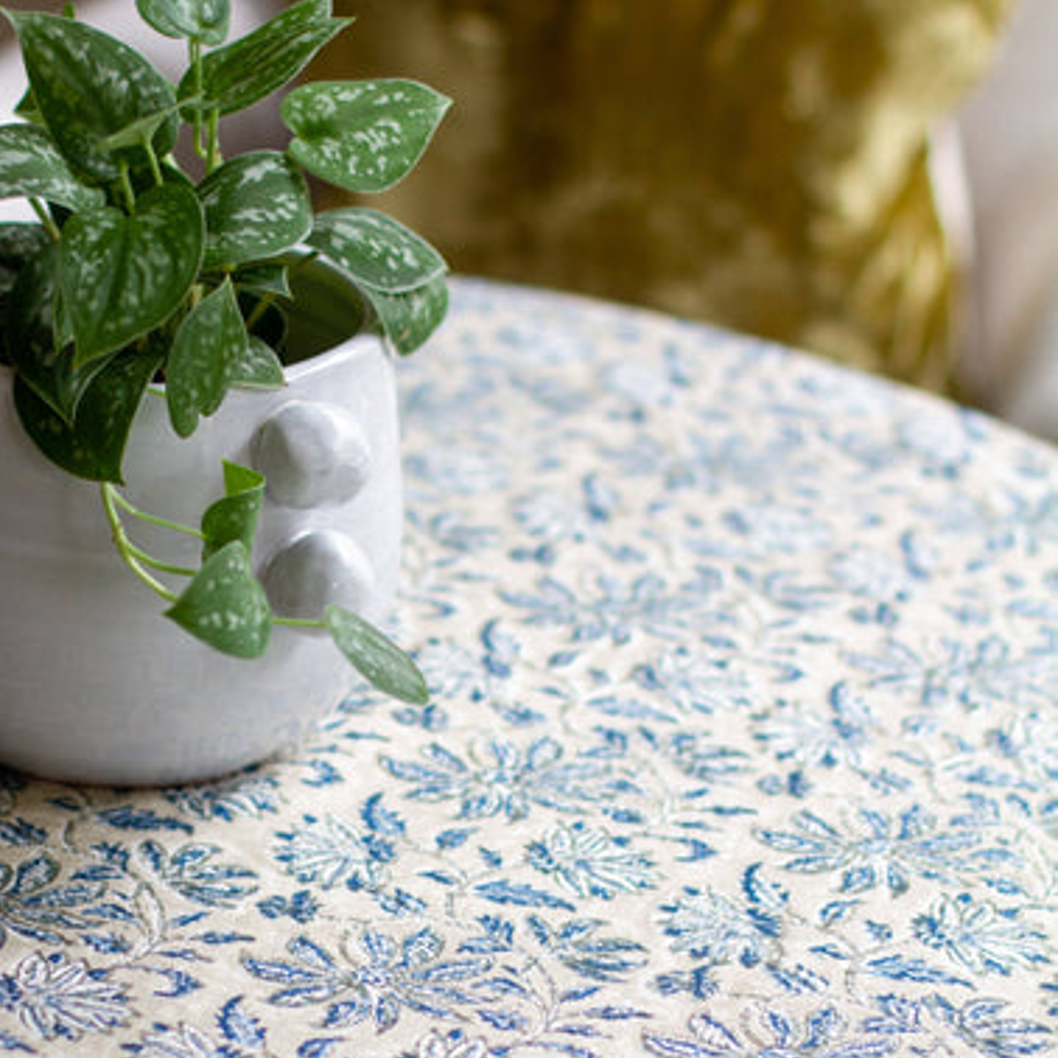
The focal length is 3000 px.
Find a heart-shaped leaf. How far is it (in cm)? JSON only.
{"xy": [127, 267], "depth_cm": 78.2}
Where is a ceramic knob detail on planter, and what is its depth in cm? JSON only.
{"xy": [312, 454], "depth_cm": 84.2}
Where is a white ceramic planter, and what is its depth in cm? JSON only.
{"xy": [65, 594], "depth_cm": 85.3}
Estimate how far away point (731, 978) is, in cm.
84.6
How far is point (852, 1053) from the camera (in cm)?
81.8
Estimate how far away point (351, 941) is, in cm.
84.9
